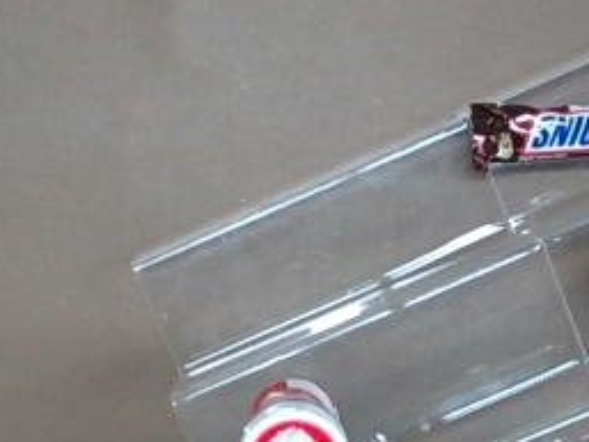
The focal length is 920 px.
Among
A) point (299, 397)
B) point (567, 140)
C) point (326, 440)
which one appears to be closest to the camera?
point (326, 440)

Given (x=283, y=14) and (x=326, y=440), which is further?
(x=283, y=14)

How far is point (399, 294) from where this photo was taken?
1.882 feet

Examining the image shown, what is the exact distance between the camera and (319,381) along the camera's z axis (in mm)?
581

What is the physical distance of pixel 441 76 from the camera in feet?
1.91

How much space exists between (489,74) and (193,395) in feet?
0.89

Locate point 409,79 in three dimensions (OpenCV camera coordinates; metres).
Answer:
(0.072, -0.089, 0.581)

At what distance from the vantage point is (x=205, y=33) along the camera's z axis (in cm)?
58.1

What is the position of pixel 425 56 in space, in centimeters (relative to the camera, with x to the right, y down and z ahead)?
(8.2, -10.3, 58.2)

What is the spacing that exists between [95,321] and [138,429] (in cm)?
7.5

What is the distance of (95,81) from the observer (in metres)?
0.58

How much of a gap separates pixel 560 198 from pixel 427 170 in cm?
8.5

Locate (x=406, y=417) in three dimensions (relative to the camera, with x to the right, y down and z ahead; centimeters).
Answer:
(7.3, 12.8, 58.1)

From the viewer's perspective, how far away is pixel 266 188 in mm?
580

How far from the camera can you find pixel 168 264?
57.9cm

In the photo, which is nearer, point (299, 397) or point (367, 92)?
point (299, 397)

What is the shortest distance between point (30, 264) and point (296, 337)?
0.17 meters

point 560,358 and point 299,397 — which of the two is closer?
point 299,397

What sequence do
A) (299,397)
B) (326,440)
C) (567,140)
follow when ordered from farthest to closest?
(567,140) > (299,397) > (326,440)

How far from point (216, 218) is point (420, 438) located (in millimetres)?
193

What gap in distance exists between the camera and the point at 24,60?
1.900ft

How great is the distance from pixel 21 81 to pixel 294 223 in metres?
0.19

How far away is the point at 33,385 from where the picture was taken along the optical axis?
1.911 ft
